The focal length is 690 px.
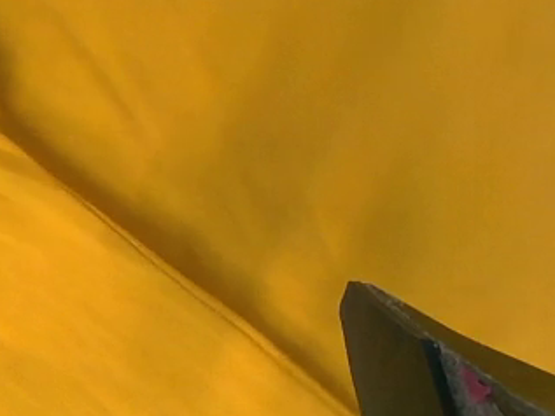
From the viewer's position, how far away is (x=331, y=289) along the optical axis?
21.9 cm

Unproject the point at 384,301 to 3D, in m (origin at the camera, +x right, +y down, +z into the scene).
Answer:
(0.020, 0.018, 0.134)

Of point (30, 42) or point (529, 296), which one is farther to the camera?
point (529, 296)

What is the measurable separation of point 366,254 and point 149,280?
6.8cm

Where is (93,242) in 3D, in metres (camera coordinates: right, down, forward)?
(-0.058, 0.011, 0.211)

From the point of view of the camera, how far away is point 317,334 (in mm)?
222

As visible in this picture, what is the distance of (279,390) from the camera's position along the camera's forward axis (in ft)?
0.738

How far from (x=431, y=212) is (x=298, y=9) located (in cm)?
7.2

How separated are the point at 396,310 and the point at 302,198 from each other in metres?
0.087

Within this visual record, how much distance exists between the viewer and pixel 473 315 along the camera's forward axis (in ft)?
0.731

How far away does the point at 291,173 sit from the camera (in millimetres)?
211

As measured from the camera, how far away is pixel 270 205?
8.38 inches

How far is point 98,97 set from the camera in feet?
0.665

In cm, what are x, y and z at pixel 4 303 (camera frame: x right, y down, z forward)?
(-9.0, 3.2, 21.5)

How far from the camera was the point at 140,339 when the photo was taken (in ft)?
0.719

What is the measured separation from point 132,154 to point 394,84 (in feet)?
0.264

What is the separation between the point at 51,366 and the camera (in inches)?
8.65

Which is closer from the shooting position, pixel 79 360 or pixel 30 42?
pixel 30 42

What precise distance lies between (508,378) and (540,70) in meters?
0.134
